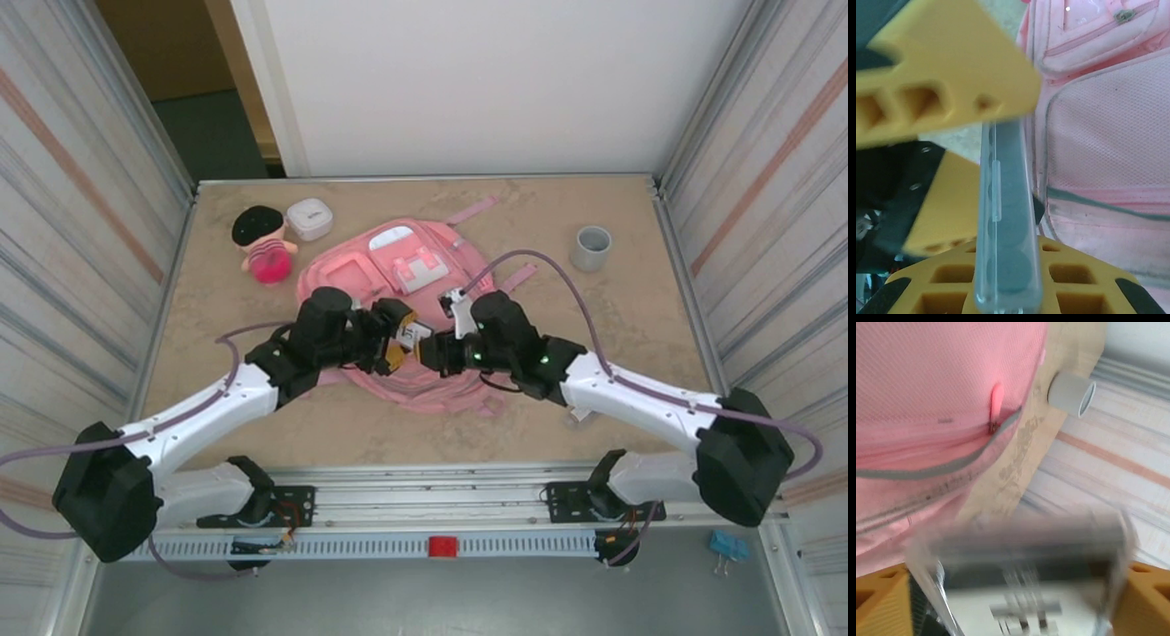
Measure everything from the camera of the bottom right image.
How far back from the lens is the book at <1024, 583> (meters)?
0.070
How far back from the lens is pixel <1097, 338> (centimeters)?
63.8
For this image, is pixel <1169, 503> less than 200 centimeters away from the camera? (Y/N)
Y
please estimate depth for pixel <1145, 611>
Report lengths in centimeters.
6.5
